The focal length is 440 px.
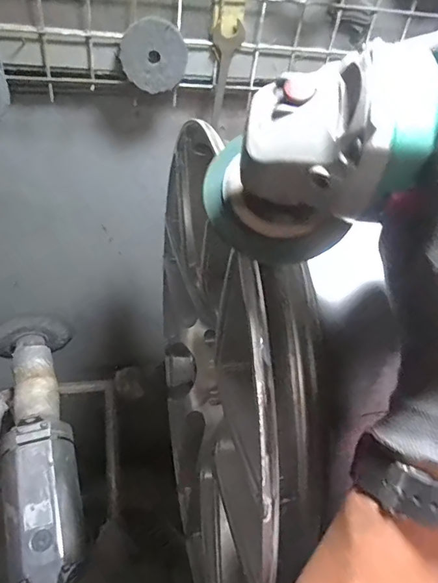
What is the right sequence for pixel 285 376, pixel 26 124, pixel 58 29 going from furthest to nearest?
1. pixel 26 124
2. pixel 58 29
3. pixel 285 376

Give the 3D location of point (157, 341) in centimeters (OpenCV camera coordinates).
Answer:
(-13.1, 10.8, 93.6)

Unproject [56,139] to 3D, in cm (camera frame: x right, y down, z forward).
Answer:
(-24.4, -22.8, 65.9)

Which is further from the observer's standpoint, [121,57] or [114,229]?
[114,229]

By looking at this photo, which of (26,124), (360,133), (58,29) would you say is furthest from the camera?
(26,124)

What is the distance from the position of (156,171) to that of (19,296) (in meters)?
0.35

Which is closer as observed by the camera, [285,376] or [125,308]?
[285,376]

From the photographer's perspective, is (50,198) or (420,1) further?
(50,198)

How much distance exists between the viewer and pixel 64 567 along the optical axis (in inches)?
19.24

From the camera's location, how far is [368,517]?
8.18 inches

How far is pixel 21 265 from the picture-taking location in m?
0.78

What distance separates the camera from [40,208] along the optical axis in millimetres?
713

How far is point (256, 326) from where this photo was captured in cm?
25.2

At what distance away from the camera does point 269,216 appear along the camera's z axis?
10.46 inches

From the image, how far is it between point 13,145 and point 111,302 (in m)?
0.34

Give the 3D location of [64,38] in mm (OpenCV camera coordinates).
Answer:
(-185, -302, 522)

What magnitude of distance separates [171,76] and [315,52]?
19.8 centimetres

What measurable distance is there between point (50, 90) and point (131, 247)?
0.963ft

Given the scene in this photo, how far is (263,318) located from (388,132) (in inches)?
4.72

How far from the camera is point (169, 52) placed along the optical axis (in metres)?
0.54

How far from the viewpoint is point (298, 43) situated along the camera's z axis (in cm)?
58.1

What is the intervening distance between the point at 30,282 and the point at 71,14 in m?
0.46

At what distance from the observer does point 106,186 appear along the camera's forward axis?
2.371ft
